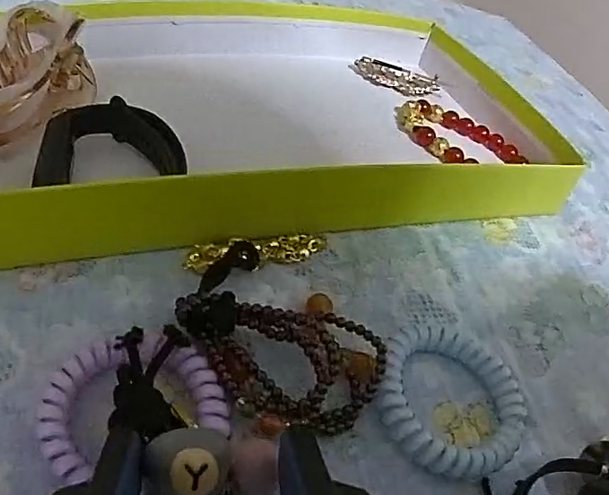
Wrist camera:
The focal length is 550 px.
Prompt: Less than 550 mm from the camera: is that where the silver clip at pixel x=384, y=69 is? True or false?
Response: True

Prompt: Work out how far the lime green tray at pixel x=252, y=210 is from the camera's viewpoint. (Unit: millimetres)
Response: The distance from the camera to the lime green tray at pixel x=252, y=210 is 181 mm.

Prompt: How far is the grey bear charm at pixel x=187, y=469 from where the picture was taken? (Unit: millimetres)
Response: Along the camera's viewing axis, the grey bear charm at pixel x=187, y=469 is 110 mm out.

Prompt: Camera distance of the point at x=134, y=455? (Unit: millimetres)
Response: In this image, the depth of the point at x=134, y=455 is roughly 100 mm.

